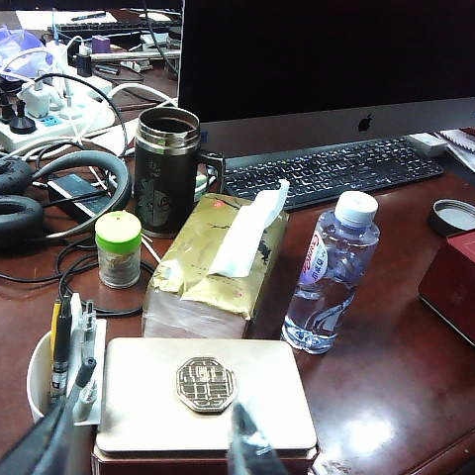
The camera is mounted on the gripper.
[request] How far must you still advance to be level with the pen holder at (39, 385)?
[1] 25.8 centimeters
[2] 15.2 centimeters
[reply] 2
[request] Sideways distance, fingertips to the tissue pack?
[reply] right: 1.9 centimeters
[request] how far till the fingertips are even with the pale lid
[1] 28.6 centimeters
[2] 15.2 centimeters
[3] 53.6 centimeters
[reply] 2
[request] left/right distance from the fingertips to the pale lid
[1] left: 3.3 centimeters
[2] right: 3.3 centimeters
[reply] 1
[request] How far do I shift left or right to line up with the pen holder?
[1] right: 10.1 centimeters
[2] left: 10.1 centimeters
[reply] 2
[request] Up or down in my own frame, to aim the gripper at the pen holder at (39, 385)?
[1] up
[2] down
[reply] 2
